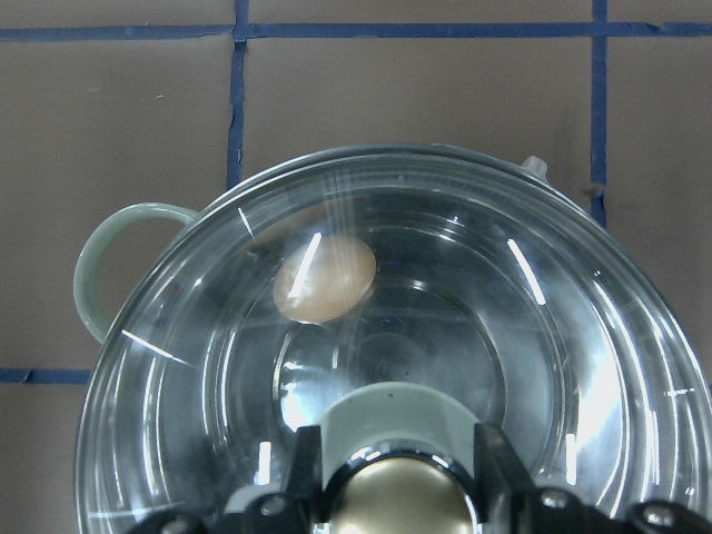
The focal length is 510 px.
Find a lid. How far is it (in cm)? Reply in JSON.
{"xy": [434, 267], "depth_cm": 27.1}
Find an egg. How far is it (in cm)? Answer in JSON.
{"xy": [325, 278], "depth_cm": 26.9}
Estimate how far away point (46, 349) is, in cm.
34.8
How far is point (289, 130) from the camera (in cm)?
34.6
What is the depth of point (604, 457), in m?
0.23
